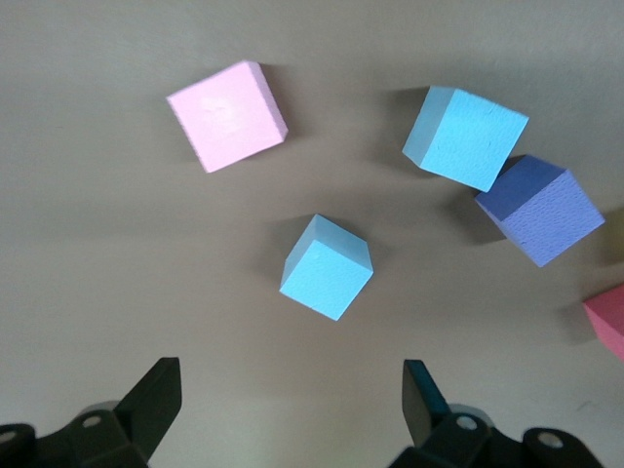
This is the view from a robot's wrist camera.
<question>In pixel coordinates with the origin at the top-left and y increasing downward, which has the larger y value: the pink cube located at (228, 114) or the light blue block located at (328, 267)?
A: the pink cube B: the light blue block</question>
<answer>B</answer>
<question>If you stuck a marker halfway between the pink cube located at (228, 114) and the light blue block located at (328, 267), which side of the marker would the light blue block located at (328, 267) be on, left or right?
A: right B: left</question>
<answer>A</answer>
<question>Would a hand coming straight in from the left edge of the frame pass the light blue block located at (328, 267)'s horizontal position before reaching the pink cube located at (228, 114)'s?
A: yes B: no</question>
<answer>B</answer>
